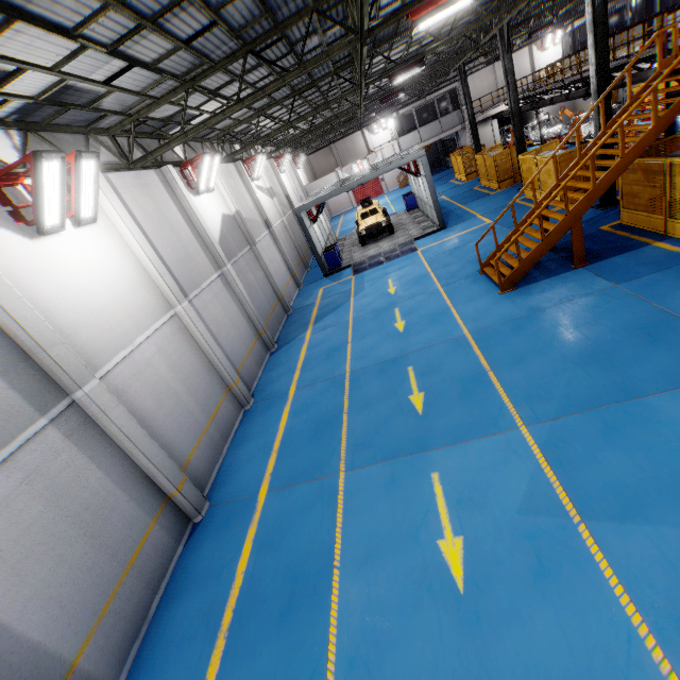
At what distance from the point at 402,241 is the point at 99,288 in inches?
665

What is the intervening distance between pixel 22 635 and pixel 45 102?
9.47 meters

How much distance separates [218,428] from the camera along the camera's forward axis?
10.2 metres

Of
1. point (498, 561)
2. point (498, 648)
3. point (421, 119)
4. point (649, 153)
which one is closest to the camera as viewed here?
point (498, 648)

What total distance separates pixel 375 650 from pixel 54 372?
697cm

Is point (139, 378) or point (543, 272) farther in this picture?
point (543, 272)

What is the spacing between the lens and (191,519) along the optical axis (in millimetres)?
8141

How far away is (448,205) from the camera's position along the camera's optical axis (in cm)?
2492

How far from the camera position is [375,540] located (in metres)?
6.04

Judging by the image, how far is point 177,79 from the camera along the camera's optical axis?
877cm

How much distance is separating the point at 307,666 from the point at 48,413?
590 centimetres

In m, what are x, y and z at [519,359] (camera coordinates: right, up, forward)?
(4.43, -0.49, 8.41)

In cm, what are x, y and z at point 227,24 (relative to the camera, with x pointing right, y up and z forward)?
(-249, 700, 755)

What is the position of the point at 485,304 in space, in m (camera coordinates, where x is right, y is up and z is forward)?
(4.80, 1.18, 11.25)

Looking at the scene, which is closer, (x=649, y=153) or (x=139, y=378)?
(x=139, y=378)

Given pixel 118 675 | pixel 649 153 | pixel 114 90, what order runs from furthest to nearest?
pixel 649 153 → pixel 114 90 → pixel 118 675

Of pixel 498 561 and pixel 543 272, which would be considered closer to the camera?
pixel 498 561

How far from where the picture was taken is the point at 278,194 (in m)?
25.2

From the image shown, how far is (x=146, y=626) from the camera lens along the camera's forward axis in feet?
21.0

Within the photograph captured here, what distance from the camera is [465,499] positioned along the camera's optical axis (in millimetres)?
5984

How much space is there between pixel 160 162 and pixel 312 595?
44.4 ft

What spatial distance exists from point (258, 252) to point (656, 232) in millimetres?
15514

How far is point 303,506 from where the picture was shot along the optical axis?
24.0 ft
